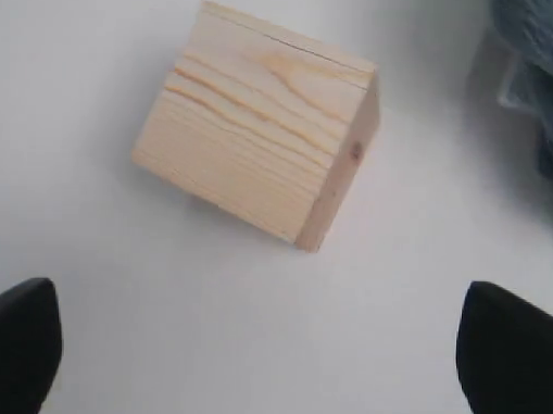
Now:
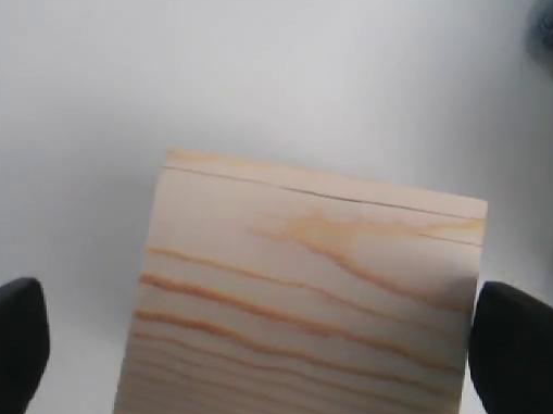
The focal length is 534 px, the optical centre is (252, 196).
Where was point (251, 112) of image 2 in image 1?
hidden
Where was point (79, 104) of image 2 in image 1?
[132, 50]
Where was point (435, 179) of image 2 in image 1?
[377, 58]
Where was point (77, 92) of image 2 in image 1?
[130, 43]
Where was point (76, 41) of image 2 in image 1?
[126, 10]
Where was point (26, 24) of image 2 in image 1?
[92, 4]
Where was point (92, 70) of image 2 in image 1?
[139, 26]
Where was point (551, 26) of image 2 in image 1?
out of view
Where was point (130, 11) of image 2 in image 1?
out of view
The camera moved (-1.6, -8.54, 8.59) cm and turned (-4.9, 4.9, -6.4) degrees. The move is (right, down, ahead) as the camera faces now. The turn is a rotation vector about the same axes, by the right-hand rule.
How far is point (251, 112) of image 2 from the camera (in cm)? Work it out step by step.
In image 1: hidden, so can't triangulate
Depth by eye ≈ 20.9 cm
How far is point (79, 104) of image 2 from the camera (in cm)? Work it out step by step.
In image 1: (132, 50)
Lens distortion: small
With the camera's turn undone = (132, 50) rotated by (4.9, -4.9, 6.4) degrees = (99, -20)
Shift in y = -20 - 104 = -124 px
Pixels from centre = -20 - 196 = -216 px
Depth = (focal length * move down - pixels from centre * move ahead) / shift = (534 * (-8.54) - (-216) * 8.59) / (-124) = (-4560.36 - (-1855.44)) / (-124) = -2704.92 / (-124) = 21.8 cm
